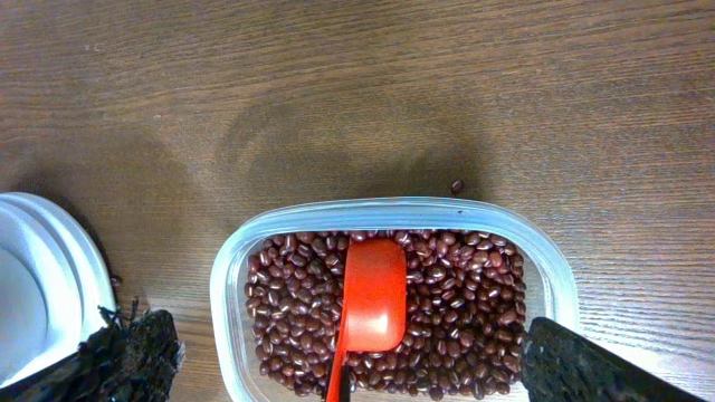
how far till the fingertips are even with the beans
To be level with the beans, the gripper must still advance 6.9cm.
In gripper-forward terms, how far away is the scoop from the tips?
In the pointing direction, the distance still to close between the jaws and the scoop is 5.3cm.
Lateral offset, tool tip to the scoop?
In the left-right direction, the scoop is displaced from the claw by 0.8cm to the right.
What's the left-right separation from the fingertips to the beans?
Measured sideways from the fingers, the position of the beans is 5.7cm to the right.
